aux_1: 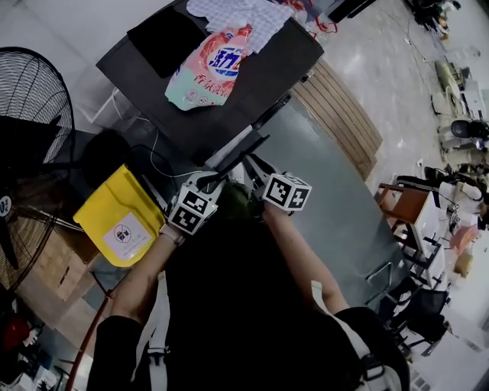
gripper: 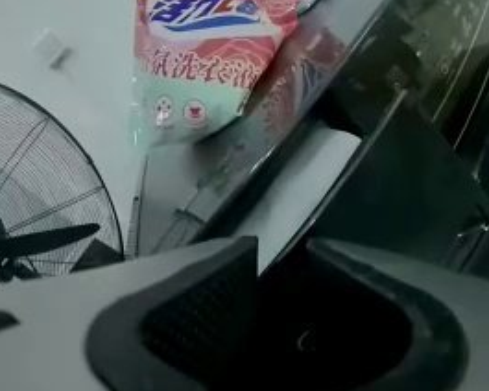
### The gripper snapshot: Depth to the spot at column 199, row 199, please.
0.216 meters

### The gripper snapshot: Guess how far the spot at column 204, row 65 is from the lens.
0.239 meters

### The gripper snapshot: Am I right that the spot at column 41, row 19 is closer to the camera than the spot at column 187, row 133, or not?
no

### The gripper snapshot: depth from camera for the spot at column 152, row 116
0.266 meters

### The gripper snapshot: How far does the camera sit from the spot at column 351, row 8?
0.188 meters

